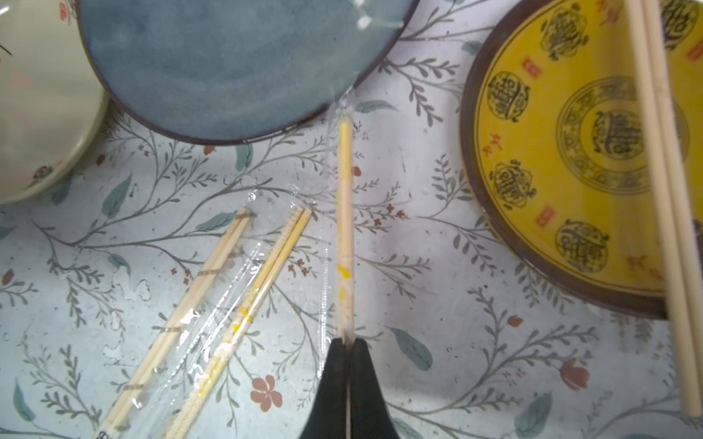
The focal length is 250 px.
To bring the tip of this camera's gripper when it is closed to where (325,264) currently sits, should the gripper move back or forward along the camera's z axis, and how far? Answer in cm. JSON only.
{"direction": "forward", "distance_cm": 4.3}

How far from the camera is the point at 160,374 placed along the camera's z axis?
0.144 metres

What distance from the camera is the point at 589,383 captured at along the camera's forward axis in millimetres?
114

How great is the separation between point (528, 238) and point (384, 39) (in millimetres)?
112

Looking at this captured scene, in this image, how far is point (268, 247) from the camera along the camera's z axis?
0.474ft

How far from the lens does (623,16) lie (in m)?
0.122

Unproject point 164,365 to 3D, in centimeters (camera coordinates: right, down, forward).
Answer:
(-10.8, 8.3, 14.4)

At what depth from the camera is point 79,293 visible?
0.161m

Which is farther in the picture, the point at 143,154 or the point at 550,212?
the point at 143,154

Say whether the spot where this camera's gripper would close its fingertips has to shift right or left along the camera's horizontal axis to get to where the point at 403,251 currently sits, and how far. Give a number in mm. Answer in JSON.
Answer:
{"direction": "right", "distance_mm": 29}

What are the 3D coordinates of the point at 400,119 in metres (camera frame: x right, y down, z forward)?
(0.030, -0.051, 0.141)

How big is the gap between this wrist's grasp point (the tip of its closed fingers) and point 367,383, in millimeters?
25

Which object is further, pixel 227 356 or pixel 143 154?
pixel 143 154

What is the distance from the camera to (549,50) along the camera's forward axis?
0.127 m

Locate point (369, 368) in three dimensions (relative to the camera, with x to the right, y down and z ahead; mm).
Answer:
(7, 45, 78)

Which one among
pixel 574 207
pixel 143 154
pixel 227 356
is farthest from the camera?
pixel 143 154

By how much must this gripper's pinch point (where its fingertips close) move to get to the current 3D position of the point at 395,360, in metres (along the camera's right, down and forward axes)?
(0.024, 0.020, 0.033)

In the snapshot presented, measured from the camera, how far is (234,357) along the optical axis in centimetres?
14.1

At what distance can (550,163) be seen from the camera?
12.3cm

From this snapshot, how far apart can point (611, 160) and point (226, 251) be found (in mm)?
208

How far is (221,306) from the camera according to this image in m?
0.144

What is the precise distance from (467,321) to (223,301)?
0.445 feet

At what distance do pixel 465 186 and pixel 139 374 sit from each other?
214mm

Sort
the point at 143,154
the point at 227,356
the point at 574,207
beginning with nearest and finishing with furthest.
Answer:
the point at 574,207 → the point at 227,356 → the point at 143,154

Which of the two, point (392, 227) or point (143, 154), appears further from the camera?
point (143, 154)

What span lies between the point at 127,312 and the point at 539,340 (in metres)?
0.235

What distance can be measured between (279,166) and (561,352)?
172 mm
